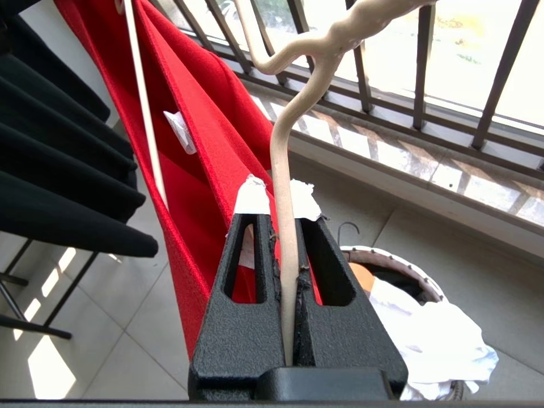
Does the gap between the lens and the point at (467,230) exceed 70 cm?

yep

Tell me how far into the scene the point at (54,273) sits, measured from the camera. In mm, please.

1580 mm, roughly.

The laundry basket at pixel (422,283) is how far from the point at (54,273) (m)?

roughly 1.528 m

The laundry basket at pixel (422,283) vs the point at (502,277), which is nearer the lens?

The laundry basket at pixel (422,283), I think.

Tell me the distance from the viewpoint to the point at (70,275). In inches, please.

That's 60.8 in.

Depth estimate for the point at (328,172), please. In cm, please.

The camera is 130.8 cm from the point at (328,172).

